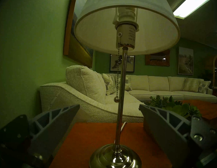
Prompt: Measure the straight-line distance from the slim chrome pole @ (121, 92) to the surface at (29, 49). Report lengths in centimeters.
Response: Straight line: 55.4 centimeters.

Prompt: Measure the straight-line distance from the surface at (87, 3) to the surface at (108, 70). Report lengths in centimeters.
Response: Straight line: 278.7 centimeters.

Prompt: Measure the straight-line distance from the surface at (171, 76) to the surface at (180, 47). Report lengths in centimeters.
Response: Straight line: 112.6 centimeters.

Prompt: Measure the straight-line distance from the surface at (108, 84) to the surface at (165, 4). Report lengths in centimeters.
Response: Straight line: 176.4 centimeters.

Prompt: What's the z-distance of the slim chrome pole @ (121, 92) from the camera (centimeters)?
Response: Estimated at 22.0 centimeters.

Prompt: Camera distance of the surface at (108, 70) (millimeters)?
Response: The depth is 2901 millimeters.

